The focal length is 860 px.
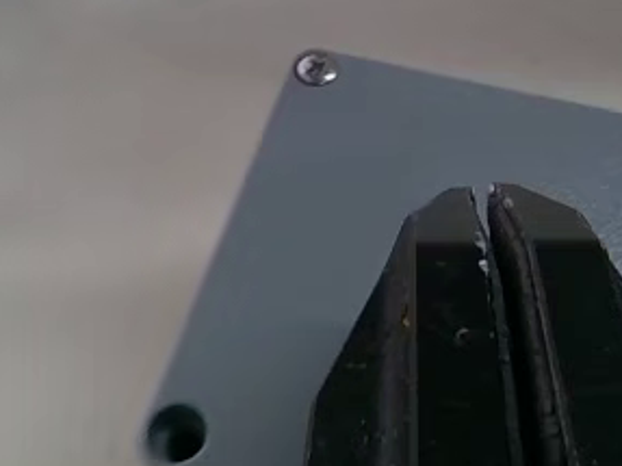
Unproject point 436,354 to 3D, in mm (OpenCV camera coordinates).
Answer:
(10, 9, 67)

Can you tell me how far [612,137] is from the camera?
0.133m

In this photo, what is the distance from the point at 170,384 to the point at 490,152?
58mm

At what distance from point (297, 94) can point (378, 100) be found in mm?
13

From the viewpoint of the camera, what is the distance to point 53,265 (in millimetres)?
189

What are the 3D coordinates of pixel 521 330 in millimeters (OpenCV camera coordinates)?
(17, 8, 70)

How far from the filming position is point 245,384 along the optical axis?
115 mm

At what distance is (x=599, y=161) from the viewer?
0.427ft

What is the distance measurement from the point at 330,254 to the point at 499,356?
5.8 centimetres

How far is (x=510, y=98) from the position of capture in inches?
5.39

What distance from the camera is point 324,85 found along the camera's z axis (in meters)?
0.140

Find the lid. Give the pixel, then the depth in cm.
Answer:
[445,144], 13.3 cm

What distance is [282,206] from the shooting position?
0.128 m

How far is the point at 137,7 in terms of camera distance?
228mm
